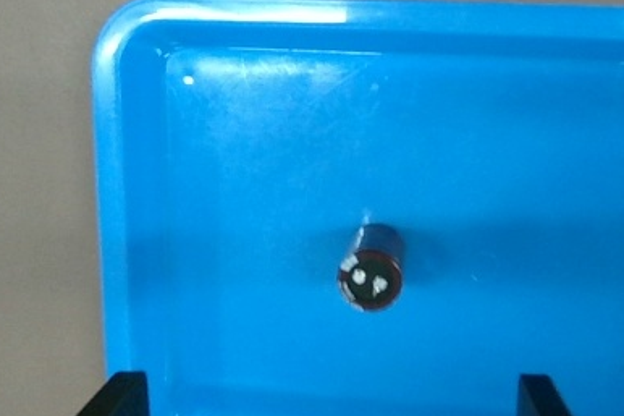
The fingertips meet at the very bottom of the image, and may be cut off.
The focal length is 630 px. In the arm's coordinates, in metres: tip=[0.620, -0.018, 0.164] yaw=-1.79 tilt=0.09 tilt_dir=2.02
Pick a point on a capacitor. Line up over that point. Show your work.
Capacitor: pixel (371, 266)
Where the gripper would land: (367, 274)
Error right in the picture ≈ 0.001 m
Error up in the picture ≈ 0.003 m
Picture right, in the arm's axes = (cos(yaw), sin(yaw)) = (cos(-1.79), sin(-1.79)) = (-0.217, -0.976)
Picture up, in the arm's axes = (-sin(yaw), cos(yaw)) = (0.976, -0.217)
Move = error right * picture right + error up * picture up = 0.001 * (-0.217, -0.976) + 0.003 * (0.976, -0.217) = (0.003, -0.002) m
Target = tip + move = (0.620, -0.018) + (0.003, -0.002) = (0.623, -0.020) m
Distance to move = sqrt(0.003^2 + (-0.002)^2) = 0.004 m
Lined up before the move (within 0.02 m)? 0.004 < 0.02, so yes
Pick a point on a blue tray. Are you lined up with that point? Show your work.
Blue tray: pixel (133, 263)
Where the gripper would land: (367, 274)
Error right in the picture ≈ -0.123 m
Error up in the picture ≈ -0.005 m
Picture right, in the arm's axes = (cos(yaw), sin(yaw)) = (cos(-1.79), sin(-1.79)) = (-0.217, -0.976)
Picture up, in the arm's axes = (-sin(yaw), cos(yaw)) = (0.976, -0.217)
Move = error right * picture right + error up * picture up = -0.123 * (-0.217, -0.976) + (-0.005) * (0.976, -0.217) = (0.022, 0.121) m
Target = tip + move = (0.620, -0.018) + (0.022, 0.121) = (0.642, 0.103) m
Distance to move = sqrt(0.022^2 + 0.121^2) = 0.123 m
Lined up (within 0.02 m)? 0.123 >= 0.02, so no
